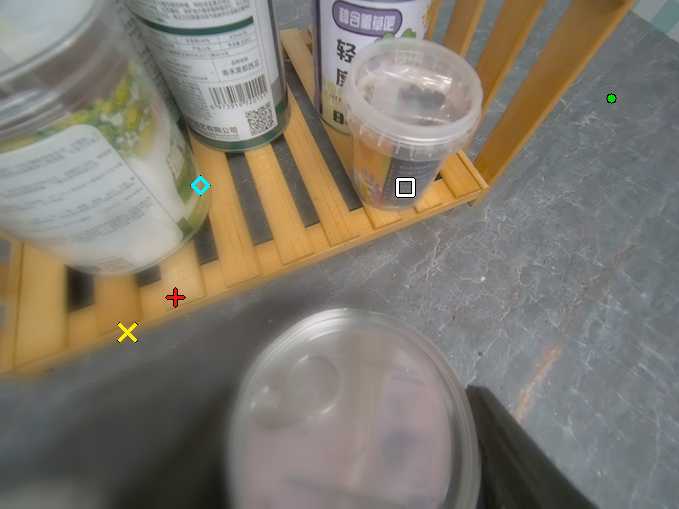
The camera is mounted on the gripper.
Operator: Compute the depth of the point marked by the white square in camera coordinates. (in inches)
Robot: Approximately 6.2 inches
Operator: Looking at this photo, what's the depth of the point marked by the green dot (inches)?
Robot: Approximately 10.9 inches
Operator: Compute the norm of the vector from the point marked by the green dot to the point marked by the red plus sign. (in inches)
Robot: Approximately 16.7 inches
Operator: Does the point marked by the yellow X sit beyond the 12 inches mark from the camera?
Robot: Nope
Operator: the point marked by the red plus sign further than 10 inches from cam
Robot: Nope
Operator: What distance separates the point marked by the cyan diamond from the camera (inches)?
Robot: Approximately 6.4 inches
